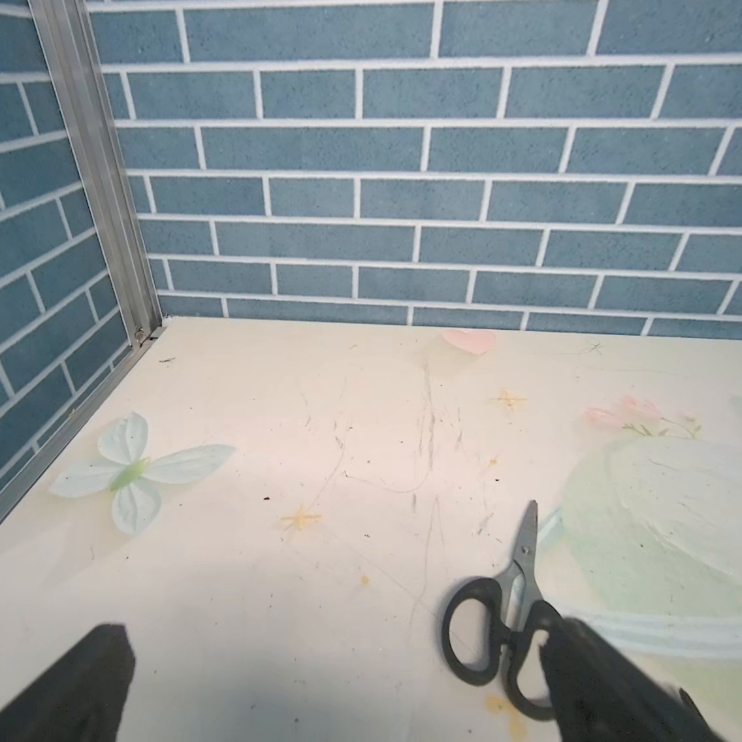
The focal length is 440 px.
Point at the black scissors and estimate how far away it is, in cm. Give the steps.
Position in the image: (487, 590)
Edge pixels: (448, 604), (557, 612)
Apparent size = sqrt((557 - 448)^2 + (612 - 604)^2) = 109 px
True size ≈ 5.3 cm
Depth = focal length * true size / apparent size = 440 * 5.3 / 109 = 21.4 cm
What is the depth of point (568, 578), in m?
0.23
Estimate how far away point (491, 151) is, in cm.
38.9
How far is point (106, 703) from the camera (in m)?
0.08
